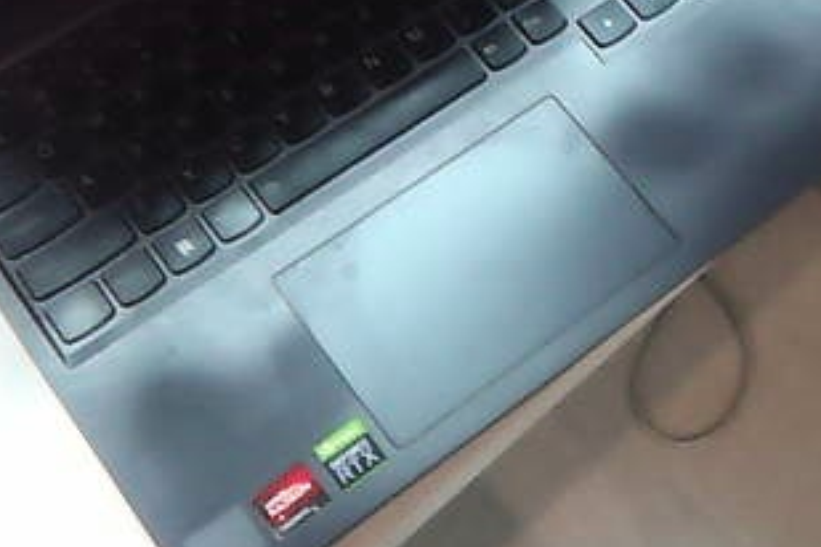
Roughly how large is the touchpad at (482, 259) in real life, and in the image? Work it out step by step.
Actual size ≈ 11.9 cm
Endpoints: (334, 366), (611, 168)
Size in the image = sqrt((611 - 334)^2 + (366 - 168)^2) = 340 px
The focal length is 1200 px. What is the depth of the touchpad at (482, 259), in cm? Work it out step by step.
Distance = focal length * actual size / size in the image = 1200 * 11.9 / 340 = 42.0 cm
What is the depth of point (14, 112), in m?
0.43
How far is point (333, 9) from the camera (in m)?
0.46
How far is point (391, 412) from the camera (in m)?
0.40
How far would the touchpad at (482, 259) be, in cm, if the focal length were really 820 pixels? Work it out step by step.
Distance = focal length * actual size / size in the image = 820 * 11.9 / 340 = 28.7 cm
